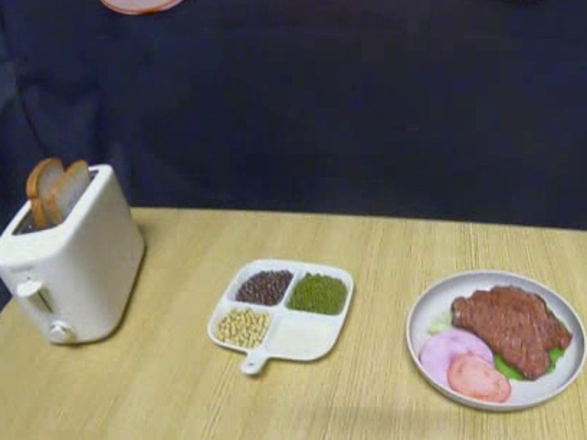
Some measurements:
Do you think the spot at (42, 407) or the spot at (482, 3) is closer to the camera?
the spot at (42, 407)
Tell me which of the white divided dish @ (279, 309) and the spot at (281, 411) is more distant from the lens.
the white divided dish @ (279, 309)
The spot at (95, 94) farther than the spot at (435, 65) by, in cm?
23.7 cm
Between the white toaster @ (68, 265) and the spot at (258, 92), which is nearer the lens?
the white toaster @ (68, 265)
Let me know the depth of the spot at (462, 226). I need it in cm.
65.8 cm
